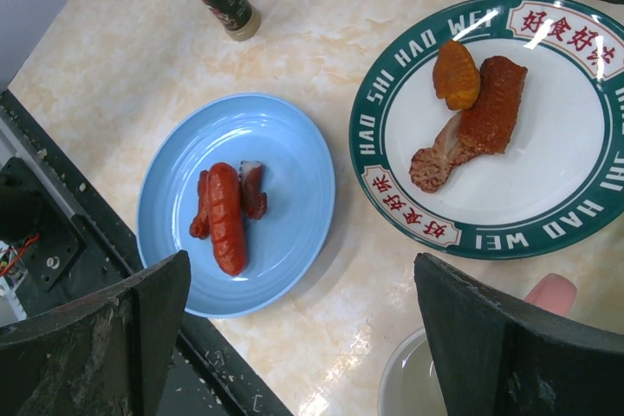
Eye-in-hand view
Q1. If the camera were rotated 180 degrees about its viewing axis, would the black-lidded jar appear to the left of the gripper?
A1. No

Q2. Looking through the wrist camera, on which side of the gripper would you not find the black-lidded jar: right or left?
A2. Right

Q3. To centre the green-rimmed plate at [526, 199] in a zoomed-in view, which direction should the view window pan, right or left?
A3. Right

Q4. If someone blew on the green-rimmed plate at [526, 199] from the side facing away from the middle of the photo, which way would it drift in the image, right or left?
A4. Left

